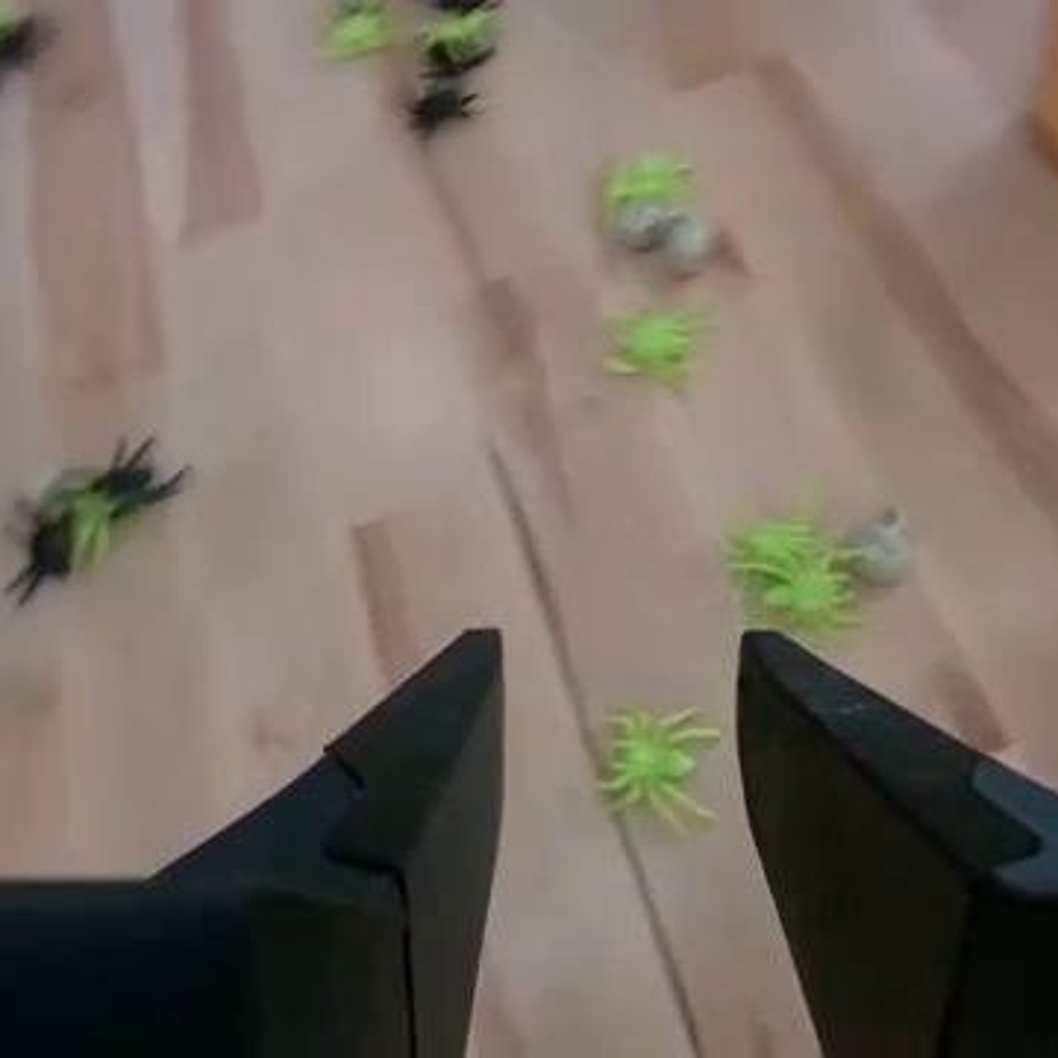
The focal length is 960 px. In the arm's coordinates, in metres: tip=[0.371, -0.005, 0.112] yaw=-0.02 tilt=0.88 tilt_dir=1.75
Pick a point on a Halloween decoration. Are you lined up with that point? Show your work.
Halloween decoration: at (650, 756)
Where the gripper would land if lowered straight down: (718, 851)
Gap right in the picture ≈ -0.013 m
Gap up in the picture ≈ 0.022 m
Picture right, in the arm's axes = (cos(yaw), sin(yaw)) = (cos(-0.02), sin(-0.02)) = (1.000, -0.020)
Picture up, in the arm's axes = (-sin(yaw), cos(yaw)) = (0.020, 1.000)
Move = gap right × picture right + gap up × picture up = -0.013 × (1.000, -0.020) + 0.022 × (0.020, 1.000) = (-0.013, 0.022) m
New position = tip + move = (0.371, -0.005) + (-0.013, 0.022) = (0.358, 0.017) m
Distance to move = √((-0.013)² + 0.022²) = 0.026 m
Lined up (within 0.02 m)? 0.026 ≥ 0.02, so no
